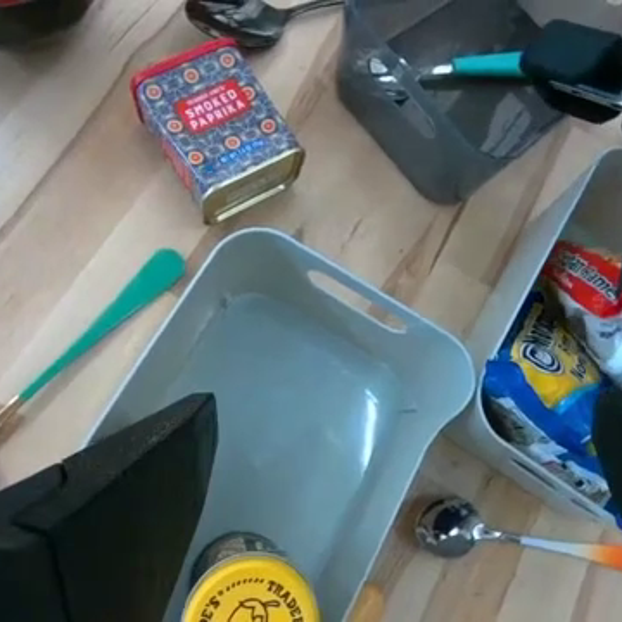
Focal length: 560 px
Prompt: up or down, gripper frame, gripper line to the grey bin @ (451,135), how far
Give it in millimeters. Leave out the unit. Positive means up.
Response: 44

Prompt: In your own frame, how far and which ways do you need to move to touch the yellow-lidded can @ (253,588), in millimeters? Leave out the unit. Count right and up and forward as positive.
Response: [-47, -103, 56]

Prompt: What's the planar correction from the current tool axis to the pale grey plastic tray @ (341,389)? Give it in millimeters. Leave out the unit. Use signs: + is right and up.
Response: [-19, -98]

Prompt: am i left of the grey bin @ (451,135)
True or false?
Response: True.

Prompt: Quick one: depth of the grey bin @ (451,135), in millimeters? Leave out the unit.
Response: 312

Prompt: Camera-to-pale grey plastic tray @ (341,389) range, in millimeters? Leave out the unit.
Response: 331

